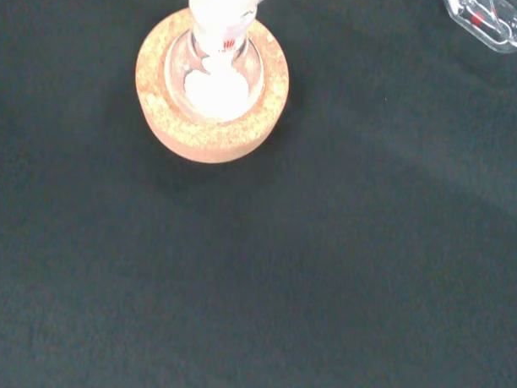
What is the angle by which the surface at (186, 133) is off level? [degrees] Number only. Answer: 8
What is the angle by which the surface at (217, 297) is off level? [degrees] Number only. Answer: 0
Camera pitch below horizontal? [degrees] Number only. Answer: 78
